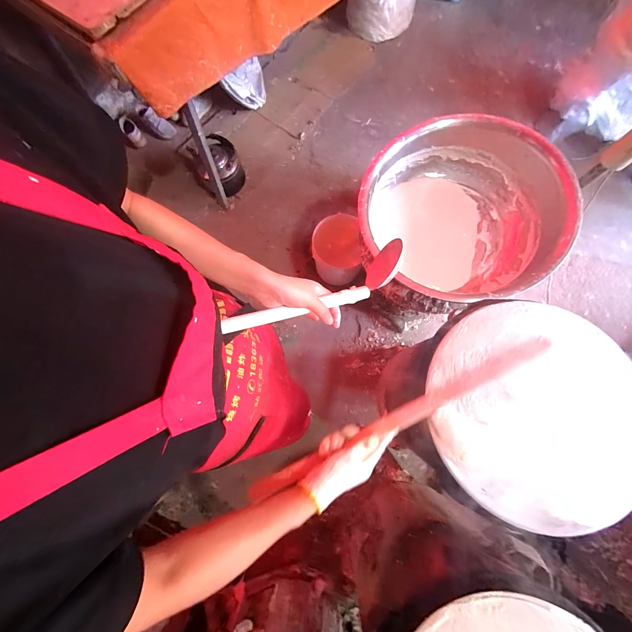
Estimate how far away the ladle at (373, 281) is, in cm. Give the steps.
Edge pixels: (222, 334), (402, 250)
Actual size: about 31.1 cm
Size in the image = sqrt((402 - 222)^2 + (334 - 250)^2) = 199 px
Focal length: about 280 px
Distance from the camera = focal length * actual size / size in the image = 280 * 31.1 / 199 = 43.8 cm
